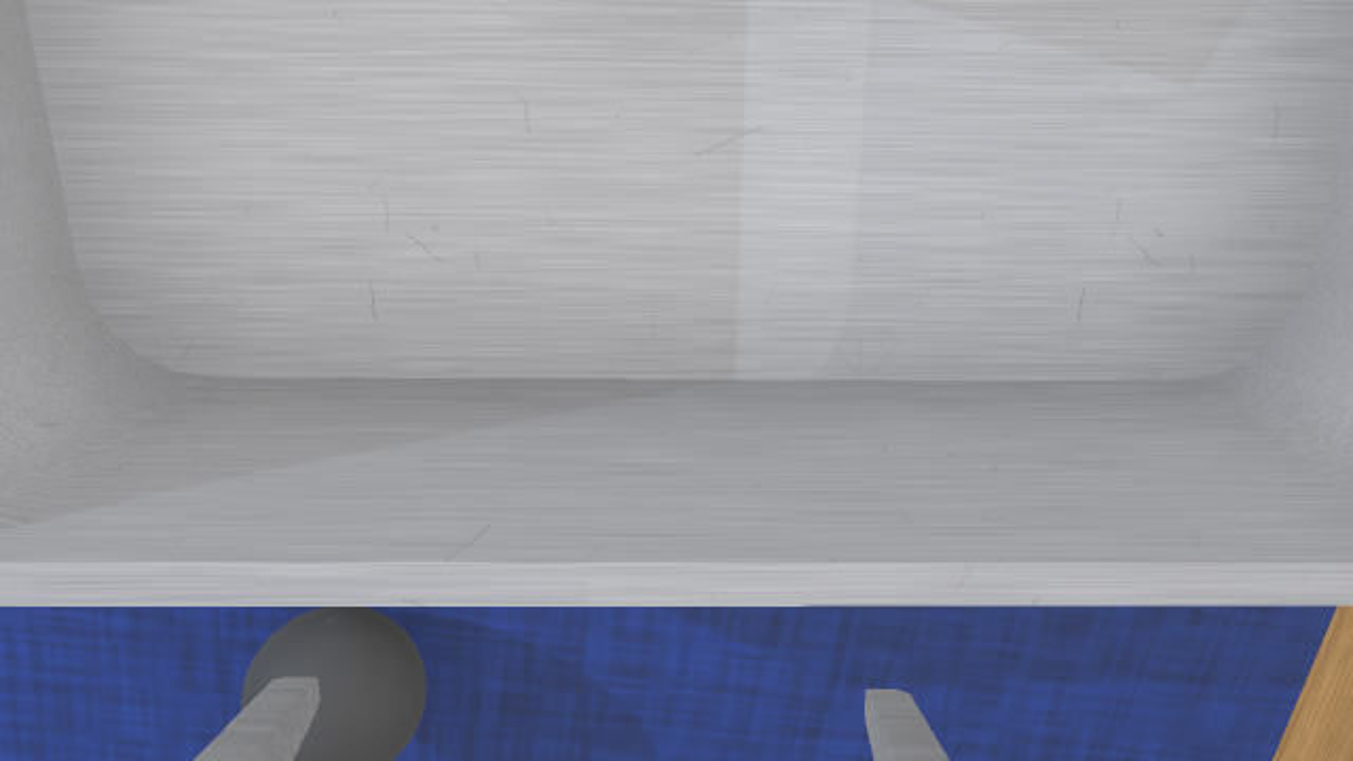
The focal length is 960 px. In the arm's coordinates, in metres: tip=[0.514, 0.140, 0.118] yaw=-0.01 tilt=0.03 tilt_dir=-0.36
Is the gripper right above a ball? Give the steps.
Ball: pixel (351, 679)
Going straight down, the gripper lands at: (603, 575)
Gap right in the picture ~ -0.056 m
Gap up in the picture ~ -0.056 m
Picture right, in the arm's axes = (cos(yaw), sin(yaw)) = (cos(-0.01), sin(-0.01)) = (1.000, -0.010)
Picture up, in the arm's axes = (-sin(yaw), cos(yaw)) = (0.010, 1.000)
Move = gap right * picture right + gap up * picture up = -0.056 * (1.000, -0.010) + (-0.056) * (0.010, 1.000) = (-0.057, -0.055) m
New position = tip + move = (0.514, 0.140) + (-0.057, -0.055) = (0.457, 0.085) m
Distance to move = sqrt((-0.057)**2 + (-0.055)**2) = 0.079 m
Lined up (within 0.02 m)? 0.079 >= 0.02, so no
